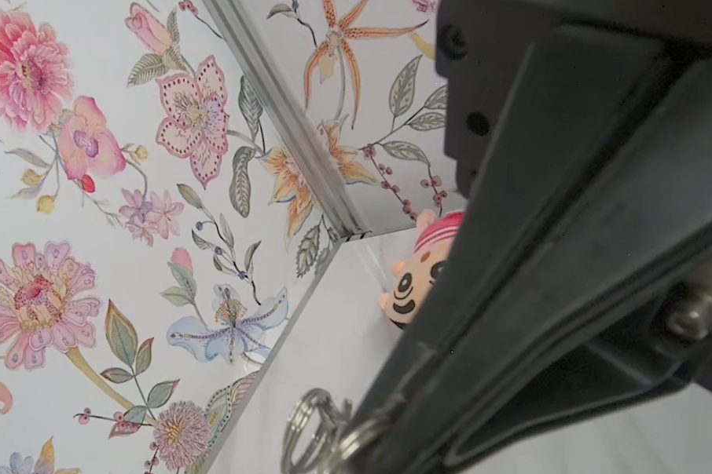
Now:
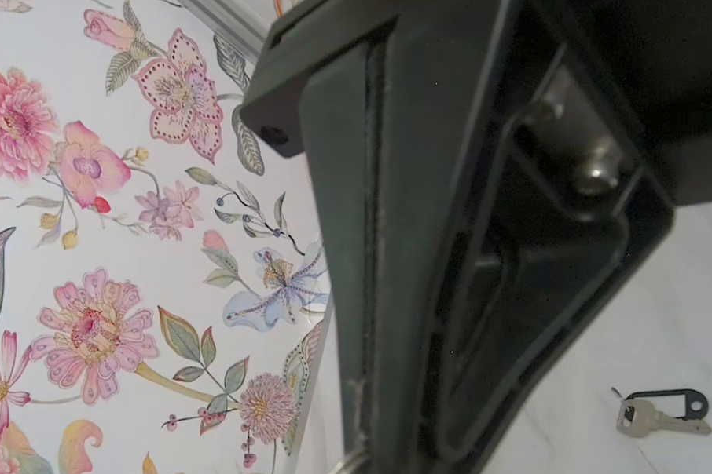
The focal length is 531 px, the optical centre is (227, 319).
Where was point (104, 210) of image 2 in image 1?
[88, 190]
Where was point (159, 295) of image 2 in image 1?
[113, 289]
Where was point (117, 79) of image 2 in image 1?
[141, 76]
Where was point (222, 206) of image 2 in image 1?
[200, 230]
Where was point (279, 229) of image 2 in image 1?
[244, 272]
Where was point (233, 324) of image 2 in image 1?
[175, 344]
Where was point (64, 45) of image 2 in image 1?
[102, 25]
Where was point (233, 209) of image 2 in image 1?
[208, 238]
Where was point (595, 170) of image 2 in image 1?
moved
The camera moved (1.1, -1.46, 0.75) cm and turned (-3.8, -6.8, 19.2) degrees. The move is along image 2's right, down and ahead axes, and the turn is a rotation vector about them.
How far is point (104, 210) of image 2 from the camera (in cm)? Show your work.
Same point in image 1: (88, 190)
Lens distortion: small, but non-square pixels can throw off triangulation
Depth by eye ≈ 67.8 cm
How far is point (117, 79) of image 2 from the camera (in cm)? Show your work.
Same point in image 1: (141, 76)
Lens distortion: small, but non-square pixels can throw off triangulation
Depth by eye ≈ 71.7 cm
